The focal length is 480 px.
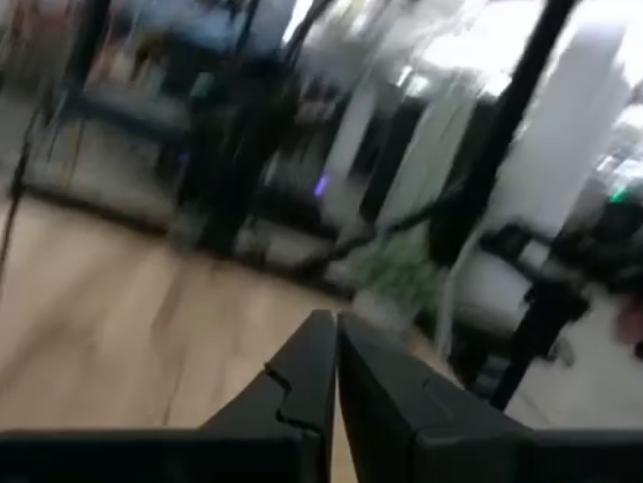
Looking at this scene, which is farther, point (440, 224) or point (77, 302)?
point (440, 224)

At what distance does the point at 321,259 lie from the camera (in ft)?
2.564

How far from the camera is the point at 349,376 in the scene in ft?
0.283

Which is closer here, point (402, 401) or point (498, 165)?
point (402, 401)

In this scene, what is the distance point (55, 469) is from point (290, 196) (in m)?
0.996

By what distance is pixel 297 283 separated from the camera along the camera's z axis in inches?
30.23

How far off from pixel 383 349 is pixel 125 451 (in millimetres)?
56

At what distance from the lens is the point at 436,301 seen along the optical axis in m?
0.670

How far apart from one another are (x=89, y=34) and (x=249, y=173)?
614 mm

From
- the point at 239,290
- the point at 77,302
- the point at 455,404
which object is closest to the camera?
the point at 455,404

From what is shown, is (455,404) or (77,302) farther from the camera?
(77,302)

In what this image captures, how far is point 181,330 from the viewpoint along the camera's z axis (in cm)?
51.5

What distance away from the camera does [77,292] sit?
1.656 feet

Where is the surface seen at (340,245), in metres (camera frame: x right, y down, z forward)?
(0.030, 0.006, 0.775)

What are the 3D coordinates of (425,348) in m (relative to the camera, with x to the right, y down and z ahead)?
(0.140, 0.144, 0.652)

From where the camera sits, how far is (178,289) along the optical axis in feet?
1.989

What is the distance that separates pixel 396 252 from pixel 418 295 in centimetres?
6.6

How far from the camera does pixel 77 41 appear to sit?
1.033 meters

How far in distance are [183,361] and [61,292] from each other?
0.160 m

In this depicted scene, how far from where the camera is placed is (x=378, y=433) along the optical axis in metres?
0.071

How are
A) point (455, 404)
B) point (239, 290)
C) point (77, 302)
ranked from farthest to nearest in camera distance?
1. point (239, 290)
2. point (77, 302)
3. point (455, 404)

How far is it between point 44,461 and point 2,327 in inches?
18.01

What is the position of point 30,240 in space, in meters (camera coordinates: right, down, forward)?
(-0.364, -0.001, 0.572)
